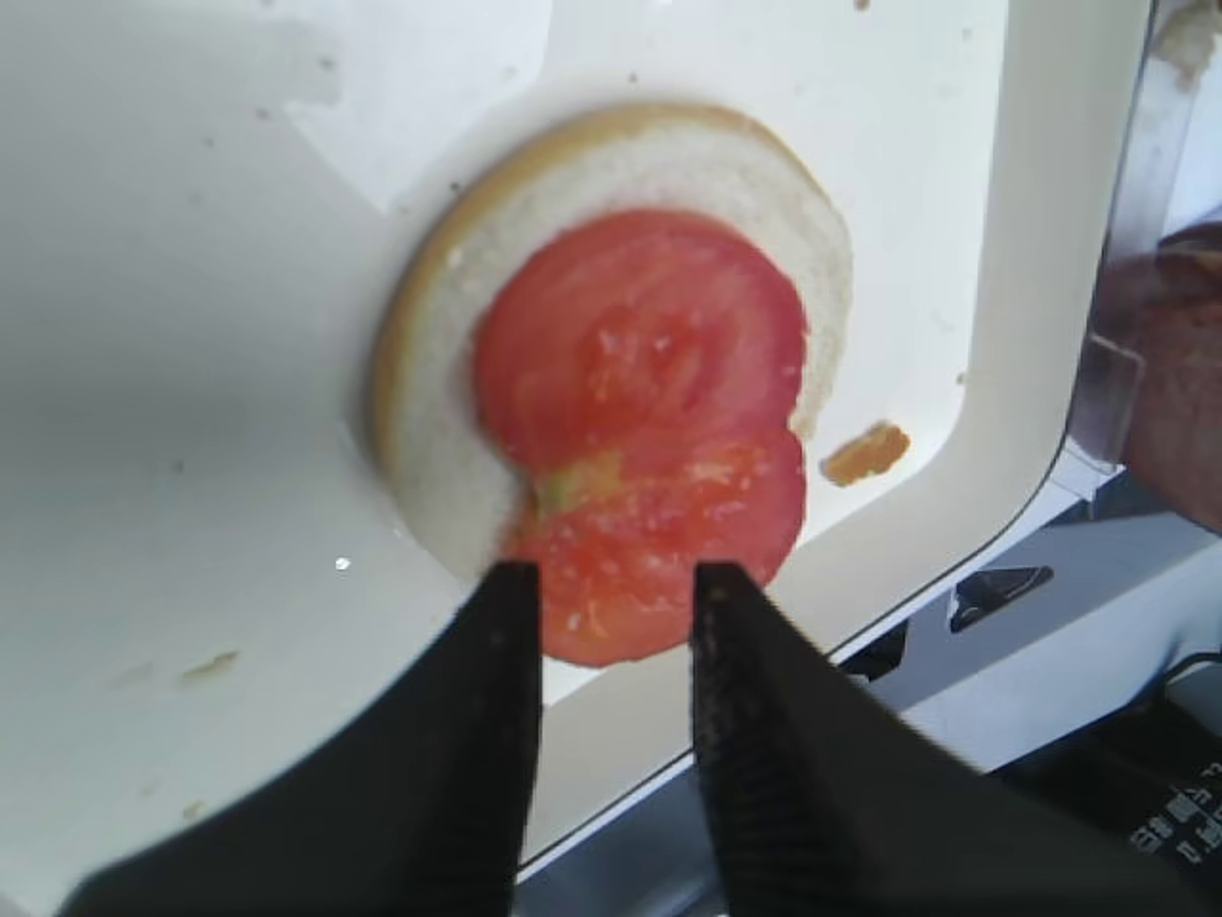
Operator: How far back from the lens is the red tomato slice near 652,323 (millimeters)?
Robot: 144
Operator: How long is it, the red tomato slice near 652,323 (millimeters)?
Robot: 54
